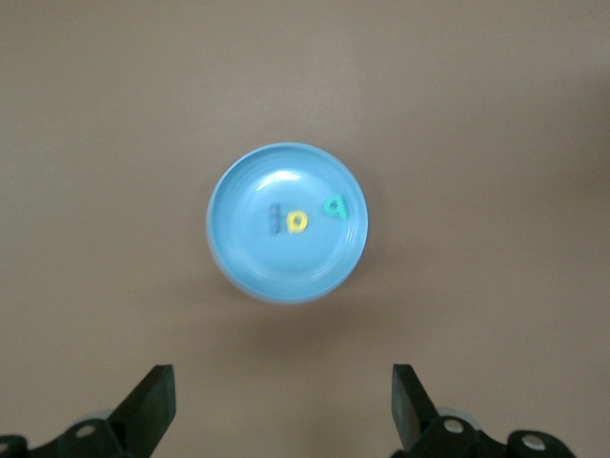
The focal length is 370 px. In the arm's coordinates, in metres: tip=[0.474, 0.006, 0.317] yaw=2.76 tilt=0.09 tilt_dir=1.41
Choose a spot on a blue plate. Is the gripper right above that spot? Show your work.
Blue plate: at (248, 258)
Spot straight below the gripper: (295, 237)
Gap right in the image ~ -0.062 m
Gap up in the image ~ -0.025 m
Image right, in the arm's axes = (cos(yaw), sin(yaw)) = (cos(2.76), sin(2.76)) = (-0.928, 0.372)
Image up, in the arm's axes = (-sin(yaw), cos(yaw)) = (-0.372, -0.928)
Move = gap right * image right + gap up * image up = -0.062 * (-0.928, 0.372) + (-0.025) * (-0.372, -0.928) = (0.067, 0.000) m
Goal = tip + move = (0.474, 0.006) + (0.067, 0.000) = (0.541, 0.006) m
Distance to move = sqrt(0.067**2 + 0.000**2) = 0.067 m
Lined up (within 0.02 m)? 0.067 >= 0.02, so no
